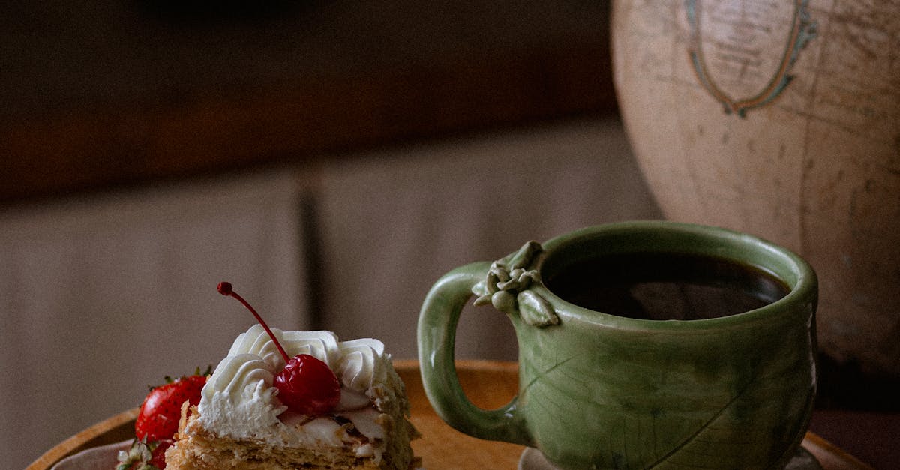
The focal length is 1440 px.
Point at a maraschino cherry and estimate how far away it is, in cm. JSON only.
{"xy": [298, 374], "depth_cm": 46.0}
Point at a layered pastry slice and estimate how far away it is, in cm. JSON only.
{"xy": [292, 431], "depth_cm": 46.0}
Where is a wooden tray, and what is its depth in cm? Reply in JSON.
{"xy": [436, 429], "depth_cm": 53.8}
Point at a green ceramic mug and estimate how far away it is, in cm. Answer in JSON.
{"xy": [637, 359], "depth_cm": 42.8}
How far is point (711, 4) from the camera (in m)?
0.520
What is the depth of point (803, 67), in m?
0.495
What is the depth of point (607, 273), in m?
0.484
